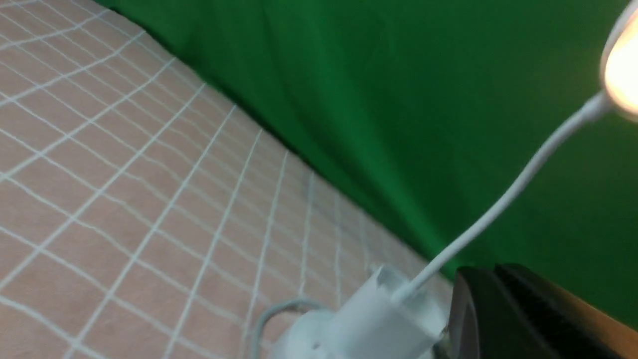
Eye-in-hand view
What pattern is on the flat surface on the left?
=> It has a grid of pale lines on a pinkish-beige background.
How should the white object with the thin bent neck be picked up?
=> Grip its sturdy base, not the thin neck.
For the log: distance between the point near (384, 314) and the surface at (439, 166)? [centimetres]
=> 36.7 centimeters
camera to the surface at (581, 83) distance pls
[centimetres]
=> 57.3 centimeters
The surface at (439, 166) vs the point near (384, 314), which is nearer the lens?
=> The point near (384, 314)
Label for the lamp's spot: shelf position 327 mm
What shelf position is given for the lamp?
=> 327 mm
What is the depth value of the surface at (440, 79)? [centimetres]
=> 61.1 centimeters
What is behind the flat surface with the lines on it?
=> A green curtain-like backdrop is behind the surface.
